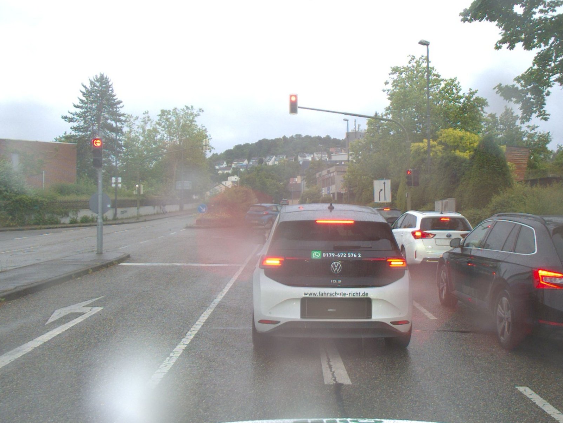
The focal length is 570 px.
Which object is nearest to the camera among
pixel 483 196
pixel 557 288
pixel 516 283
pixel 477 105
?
pixel 557 288

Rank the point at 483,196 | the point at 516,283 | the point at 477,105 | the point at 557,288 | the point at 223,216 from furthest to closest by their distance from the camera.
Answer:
the point at 477,105 → the point at 223,216 → the point at 483,196 → the point at 516,283 → the point at 557,288

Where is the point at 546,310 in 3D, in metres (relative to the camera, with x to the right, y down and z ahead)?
(2.67, 0.95, 5.60)

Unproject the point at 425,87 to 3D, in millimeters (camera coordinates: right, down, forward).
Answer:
(13615, -11093, 52997)

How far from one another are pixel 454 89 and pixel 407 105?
7.04m

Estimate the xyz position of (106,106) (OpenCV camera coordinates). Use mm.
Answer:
(-24440, -13944, 80562)

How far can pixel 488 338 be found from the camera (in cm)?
649

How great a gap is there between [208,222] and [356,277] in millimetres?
30701

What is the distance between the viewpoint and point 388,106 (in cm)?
5646

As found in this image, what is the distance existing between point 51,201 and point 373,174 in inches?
1050

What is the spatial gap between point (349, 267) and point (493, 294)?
2167 millimetres

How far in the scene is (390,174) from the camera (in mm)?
46043

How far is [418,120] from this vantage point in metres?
54.2

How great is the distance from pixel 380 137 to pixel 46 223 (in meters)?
32.1

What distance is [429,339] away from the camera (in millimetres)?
5829

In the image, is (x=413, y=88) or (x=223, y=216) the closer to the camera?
(x=223, y=216)

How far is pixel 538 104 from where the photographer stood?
15.2m

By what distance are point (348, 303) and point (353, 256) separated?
458mm

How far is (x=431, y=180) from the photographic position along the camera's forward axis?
102ft

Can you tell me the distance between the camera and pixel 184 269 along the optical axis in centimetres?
1380

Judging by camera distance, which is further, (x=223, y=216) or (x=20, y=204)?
(x=20, y=204)

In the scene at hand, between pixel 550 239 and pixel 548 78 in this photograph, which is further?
pixel 548 78

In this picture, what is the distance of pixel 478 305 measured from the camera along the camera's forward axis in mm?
7473
